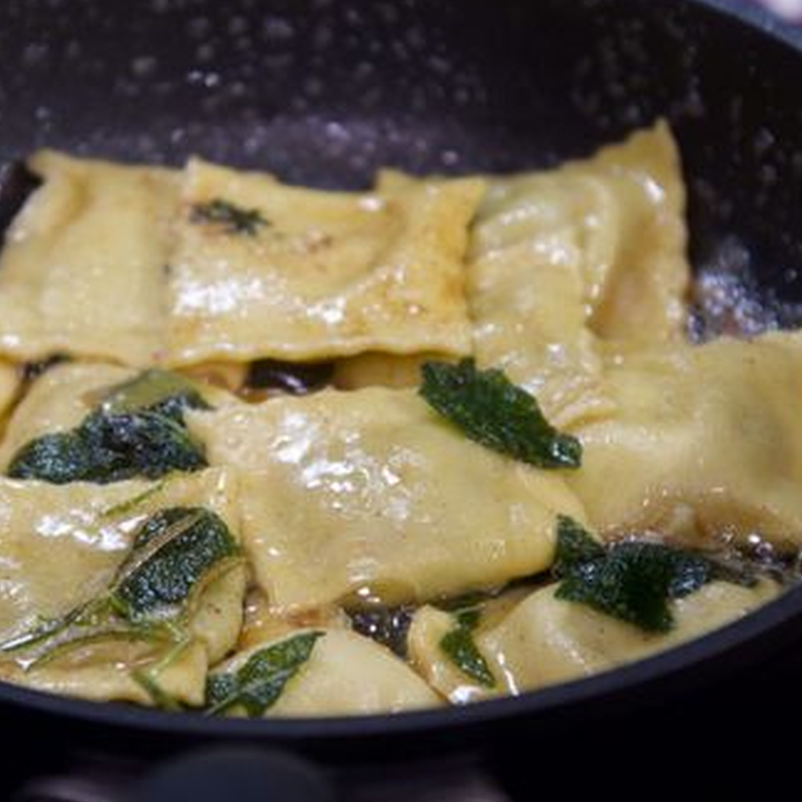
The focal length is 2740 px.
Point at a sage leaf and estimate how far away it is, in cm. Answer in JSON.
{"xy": [496, 414], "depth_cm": 49.8}
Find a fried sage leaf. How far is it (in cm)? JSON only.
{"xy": [142, 590], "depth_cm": 45.9}
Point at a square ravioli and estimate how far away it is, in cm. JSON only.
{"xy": [377, 498], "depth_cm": 48.4}
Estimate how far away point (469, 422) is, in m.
0.50
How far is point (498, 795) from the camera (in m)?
0.39
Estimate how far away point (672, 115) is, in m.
0.56
